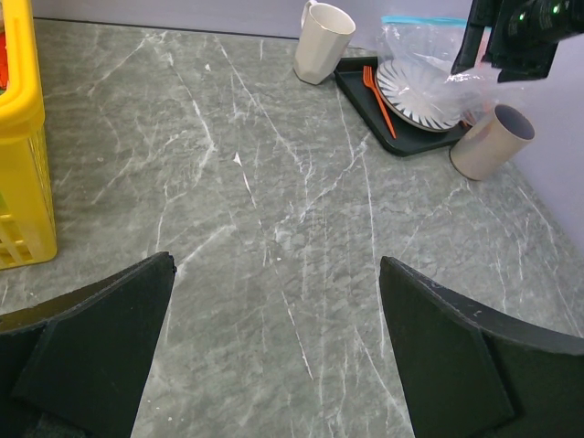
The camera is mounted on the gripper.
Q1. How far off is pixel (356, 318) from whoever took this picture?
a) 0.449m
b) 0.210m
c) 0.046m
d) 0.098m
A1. a

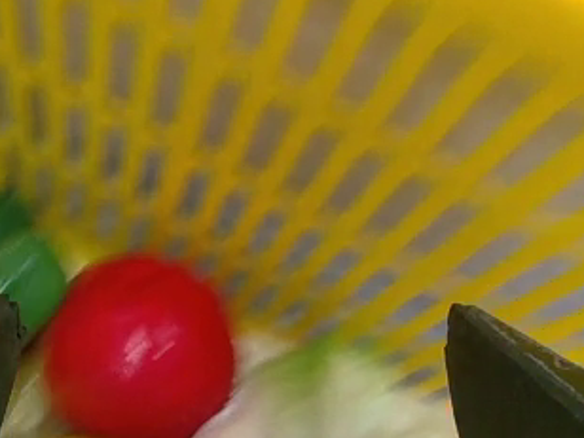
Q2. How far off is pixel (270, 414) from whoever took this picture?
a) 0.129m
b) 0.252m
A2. b

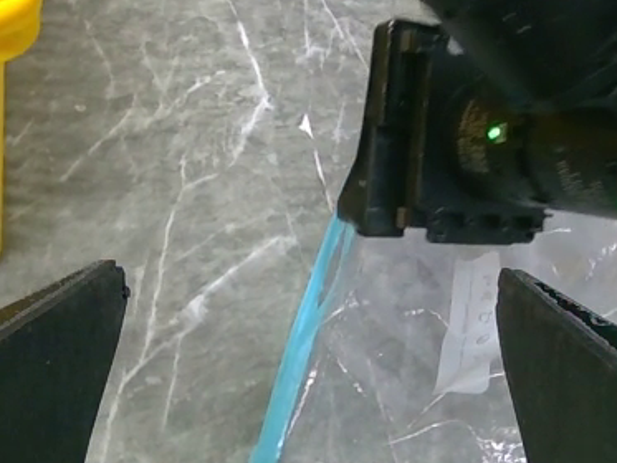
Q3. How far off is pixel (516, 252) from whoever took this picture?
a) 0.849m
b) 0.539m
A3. b

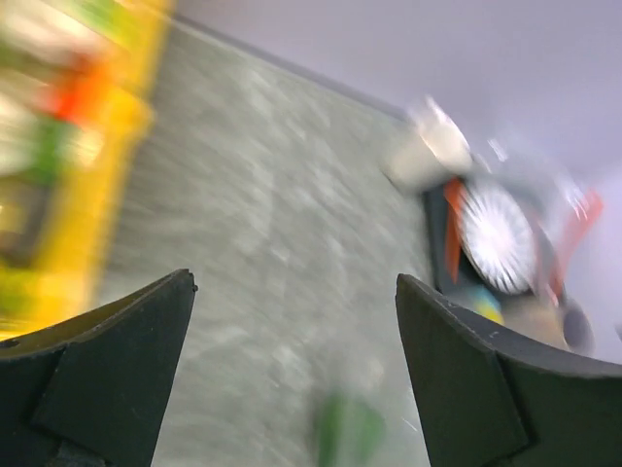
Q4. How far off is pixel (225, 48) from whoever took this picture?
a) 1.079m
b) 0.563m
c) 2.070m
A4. b

